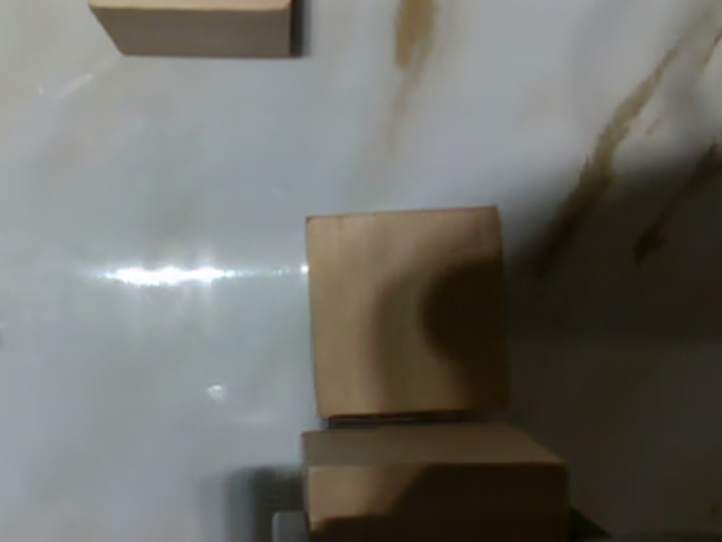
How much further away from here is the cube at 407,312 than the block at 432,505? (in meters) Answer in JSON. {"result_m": 0.061}
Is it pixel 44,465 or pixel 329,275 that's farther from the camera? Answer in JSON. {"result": "pixel 44,465"}
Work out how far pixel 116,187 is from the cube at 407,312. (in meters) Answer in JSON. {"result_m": 0.101}
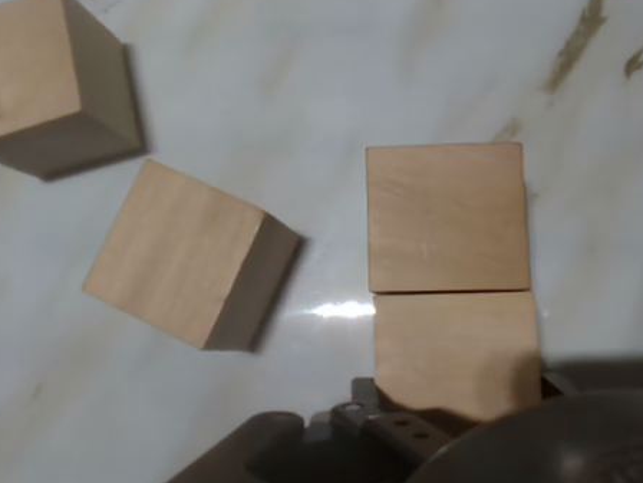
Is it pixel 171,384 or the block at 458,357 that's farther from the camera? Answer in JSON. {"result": "pixel 171,384"}
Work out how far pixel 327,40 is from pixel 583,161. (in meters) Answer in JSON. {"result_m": 0.114}
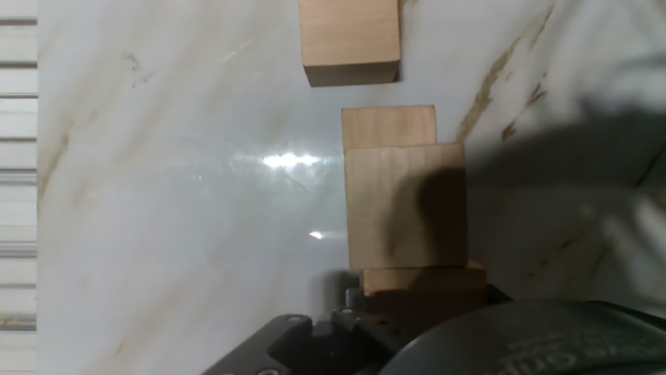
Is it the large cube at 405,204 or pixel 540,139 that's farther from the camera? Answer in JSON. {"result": "pixel 540,139"}
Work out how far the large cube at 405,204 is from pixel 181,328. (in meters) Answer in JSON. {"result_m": 0.175}
